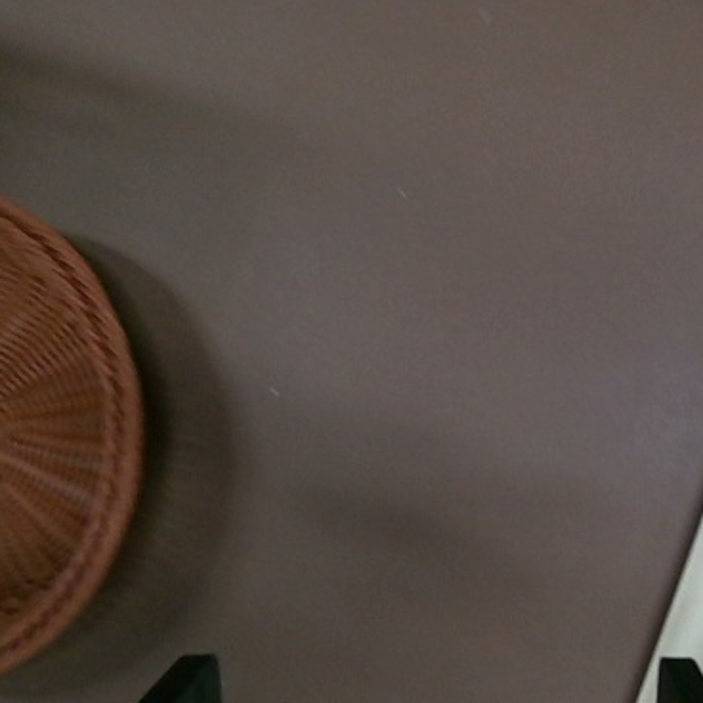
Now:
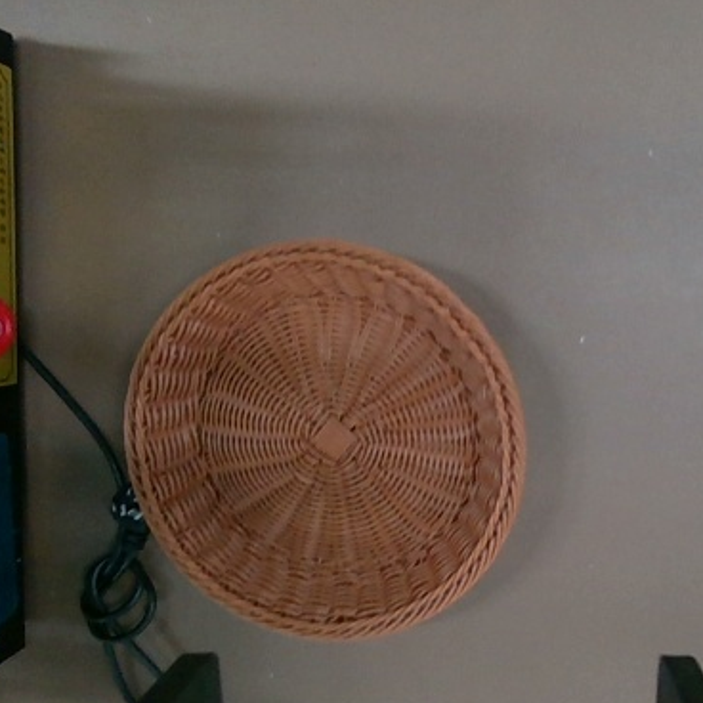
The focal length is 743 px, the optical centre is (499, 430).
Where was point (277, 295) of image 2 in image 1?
out of view
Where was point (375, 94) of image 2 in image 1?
[124, 62]
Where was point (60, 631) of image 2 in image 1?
out of view
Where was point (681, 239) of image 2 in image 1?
[415, 301]
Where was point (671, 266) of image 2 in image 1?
[397, 330]
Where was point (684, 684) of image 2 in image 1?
on the gripper
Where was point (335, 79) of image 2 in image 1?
[87, 37]
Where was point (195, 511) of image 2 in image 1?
out of view
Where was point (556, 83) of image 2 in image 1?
[317, 92]
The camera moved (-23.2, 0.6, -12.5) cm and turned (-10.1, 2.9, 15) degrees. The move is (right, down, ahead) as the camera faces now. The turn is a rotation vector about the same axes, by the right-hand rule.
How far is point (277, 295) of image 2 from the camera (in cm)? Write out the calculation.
In image 1: out of view, so can't triangulate
Depth by eye ≈ 54.1 cm
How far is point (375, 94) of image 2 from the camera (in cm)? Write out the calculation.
In image 1: (124, 62)
Lens distortion: small
Corrected for the turn = (124, 62) rotated by (10.1, -2.9, -15) degrees = (-79, 4)
Parallax in x = -79 - 375 = -454 px
Pixels from centre = -79 - 499 = -578 px
Depth = (focal length · move right - pixels from centre · move ahead) / parallax = (743 · (-23.2) - (-578) · (-12.5)) / (-454) = (-17237.6 - 7225) / (-454) = -24462.6 / (-454) = 53.9 cm
